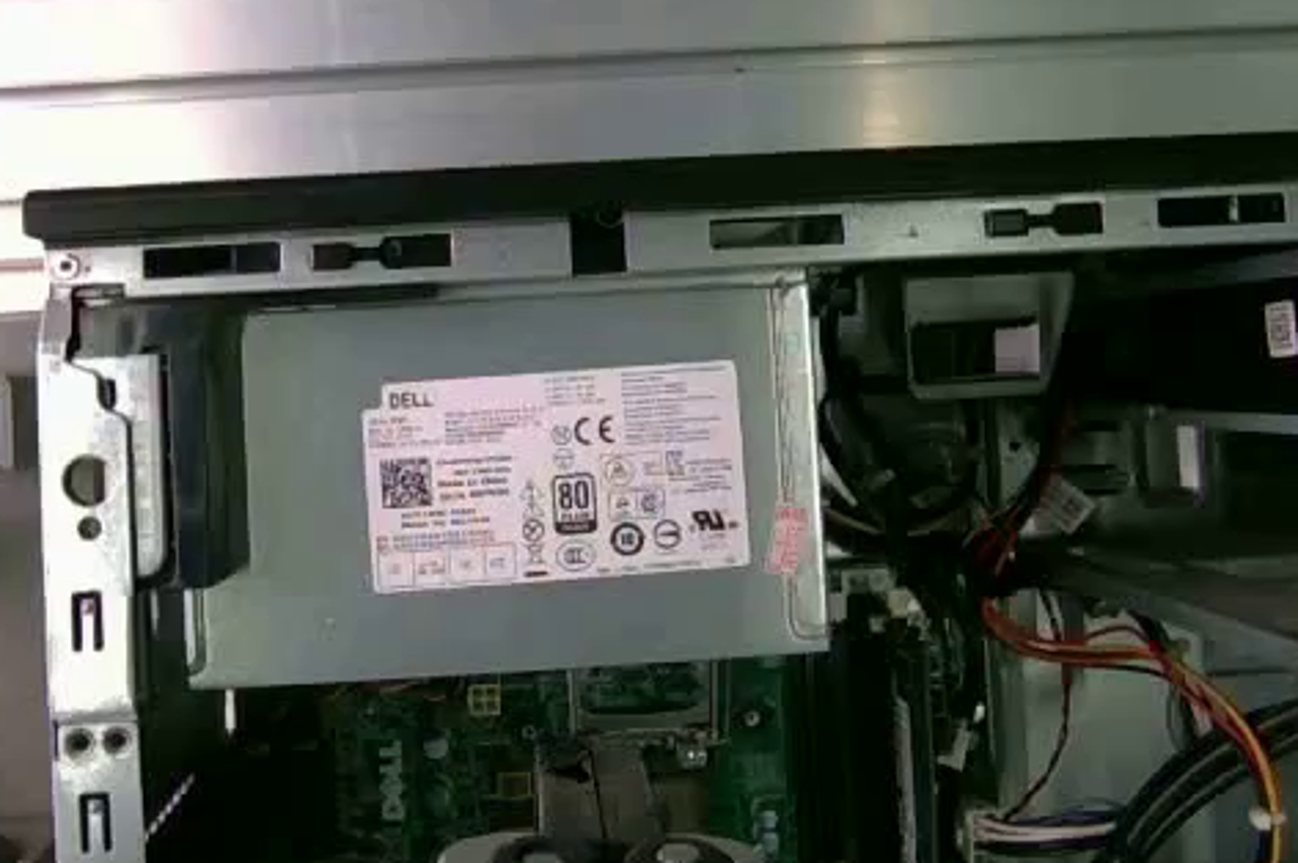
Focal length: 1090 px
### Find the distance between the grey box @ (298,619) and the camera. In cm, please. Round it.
Looks like 22 cm.

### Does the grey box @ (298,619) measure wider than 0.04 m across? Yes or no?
Yes

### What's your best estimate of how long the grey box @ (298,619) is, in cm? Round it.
Roughly 12 cm.

